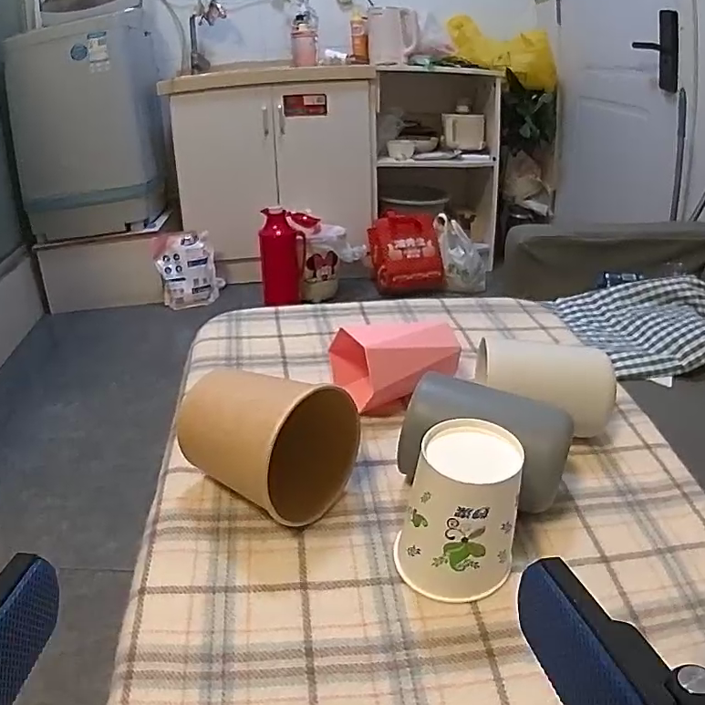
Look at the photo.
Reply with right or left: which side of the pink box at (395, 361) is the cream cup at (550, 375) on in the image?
right

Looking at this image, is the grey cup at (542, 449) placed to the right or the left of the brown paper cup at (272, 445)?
right

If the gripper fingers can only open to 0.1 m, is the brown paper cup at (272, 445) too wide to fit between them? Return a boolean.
False

